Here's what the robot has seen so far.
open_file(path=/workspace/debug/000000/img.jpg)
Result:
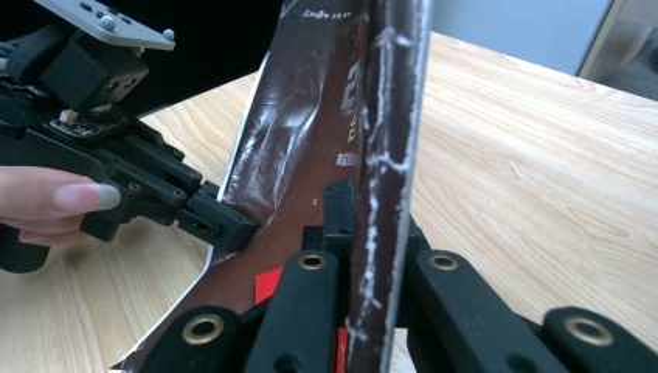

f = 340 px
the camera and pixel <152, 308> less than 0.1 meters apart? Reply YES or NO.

NO

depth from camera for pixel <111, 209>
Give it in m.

0.163 meters

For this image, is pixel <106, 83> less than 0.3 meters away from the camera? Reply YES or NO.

YES

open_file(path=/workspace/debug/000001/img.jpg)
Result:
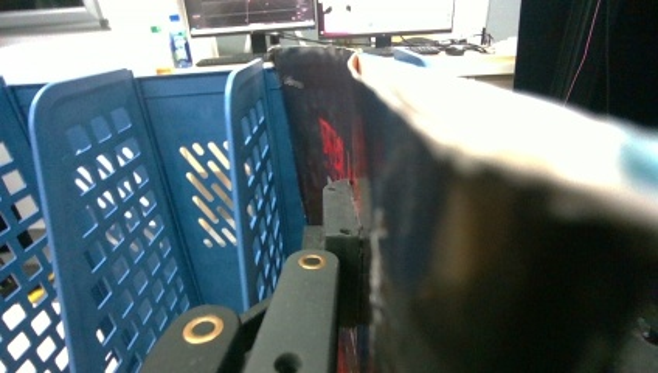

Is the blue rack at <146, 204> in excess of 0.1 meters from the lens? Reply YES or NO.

YES

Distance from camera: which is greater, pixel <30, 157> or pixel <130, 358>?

pixel <30, 157>

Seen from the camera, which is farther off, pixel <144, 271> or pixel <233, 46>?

pixel <233, 46>

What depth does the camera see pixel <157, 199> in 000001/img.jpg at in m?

0.228 meters

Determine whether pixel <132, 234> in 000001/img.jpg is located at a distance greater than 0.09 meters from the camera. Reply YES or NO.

YES

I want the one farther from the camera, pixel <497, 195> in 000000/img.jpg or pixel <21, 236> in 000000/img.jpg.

pixel <497, 195> in 000000/img.jpg

